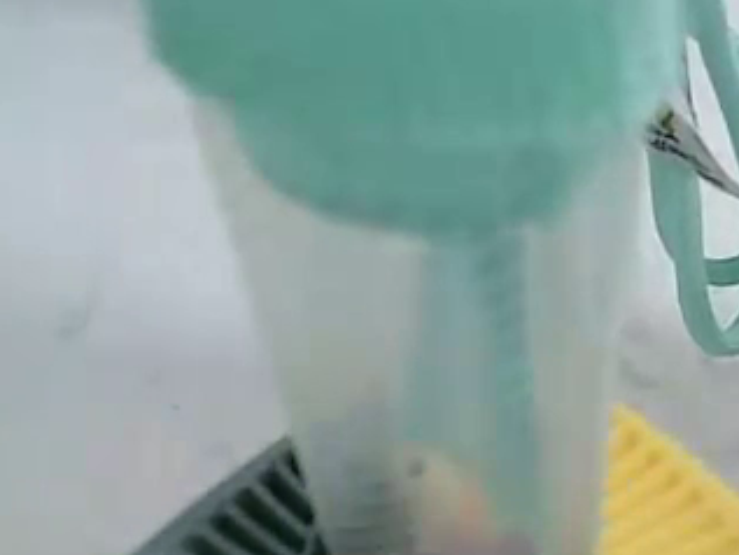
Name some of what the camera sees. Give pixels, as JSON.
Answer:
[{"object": "pouch", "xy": [413, 8]}]

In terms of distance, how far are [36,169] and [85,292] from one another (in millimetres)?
62

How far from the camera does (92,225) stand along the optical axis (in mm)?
339

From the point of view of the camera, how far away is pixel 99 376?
0.298 metres

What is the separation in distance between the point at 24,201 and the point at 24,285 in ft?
0.121

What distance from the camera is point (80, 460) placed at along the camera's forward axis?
280 millimetres

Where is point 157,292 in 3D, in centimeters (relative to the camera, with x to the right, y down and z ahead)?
(-6.2, 0.4, 31.7)

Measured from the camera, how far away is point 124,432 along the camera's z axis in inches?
11.23

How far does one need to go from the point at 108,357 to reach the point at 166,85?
12.3 centimetres

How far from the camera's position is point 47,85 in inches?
15.31

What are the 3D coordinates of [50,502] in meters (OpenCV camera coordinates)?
(-0.079, 0.055, 0.273)

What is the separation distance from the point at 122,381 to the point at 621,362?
0.449 feet

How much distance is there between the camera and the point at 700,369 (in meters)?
0.283

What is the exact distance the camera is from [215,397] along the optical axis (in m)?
0.291

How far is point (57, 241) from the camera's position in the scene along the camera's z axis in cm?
33.5
